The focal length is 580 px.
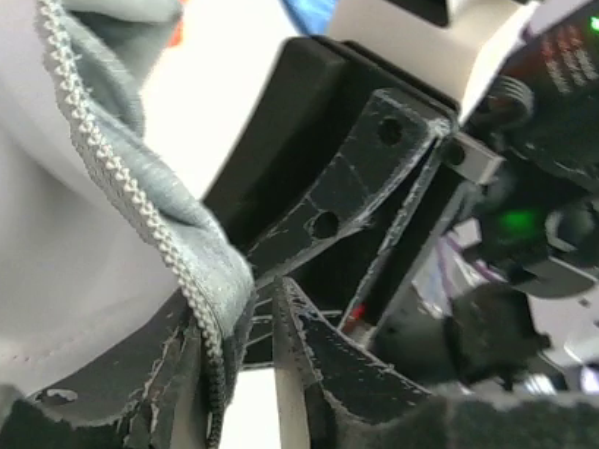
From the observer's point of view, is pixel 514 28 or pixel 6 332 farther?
pixel 6 332

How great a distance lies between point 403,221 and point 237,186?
0.05 meters

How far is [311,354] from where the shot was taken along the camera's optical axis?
0.09 m

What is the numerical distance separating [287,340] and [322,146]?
96 millimetres

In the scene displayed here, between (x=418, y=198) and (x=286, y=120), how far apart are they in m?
0.05

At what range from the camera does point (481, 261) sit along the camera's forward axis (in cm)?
29.2

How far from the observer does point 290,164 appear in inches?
7.37

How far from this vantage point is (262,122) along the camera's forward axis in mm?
188

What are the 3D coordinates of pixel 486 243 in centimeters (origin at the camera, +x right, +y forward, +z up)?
(9.0, 28.7, -0.9)

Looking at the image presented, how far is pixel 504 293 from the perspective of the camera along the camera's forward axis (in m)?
0.49

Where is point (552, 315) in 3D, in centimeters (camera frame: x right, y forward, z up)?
(19.2, 45.8, -6.9)

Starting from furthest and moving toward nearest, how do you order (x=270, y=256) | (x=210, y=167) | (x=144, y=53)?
(x=210, y=167) > (x=144, y=53) > (x=270, y=256)

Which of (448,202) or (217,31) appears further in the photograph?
(217,31)

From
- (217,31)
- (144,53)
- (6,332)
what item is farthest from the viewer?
(217,31)

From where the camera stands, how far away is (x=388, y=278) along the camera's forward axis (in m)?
0.20

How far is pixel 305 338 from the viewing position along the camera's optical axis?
0.10 m

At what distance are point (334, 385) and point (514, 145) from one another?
0.18m

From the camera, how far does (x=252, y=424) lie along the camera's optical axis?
0.39m

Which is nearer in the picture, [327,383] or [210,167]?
[327,383]

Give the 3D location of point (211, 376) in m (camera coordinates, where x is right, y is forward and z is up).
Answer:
(-0.018, 0.119, -0.032)

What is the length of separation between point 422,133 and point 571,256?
152 millimetres

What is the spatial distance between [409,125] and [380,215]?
3.2 cm

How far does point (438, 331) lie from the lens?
20.55 inches
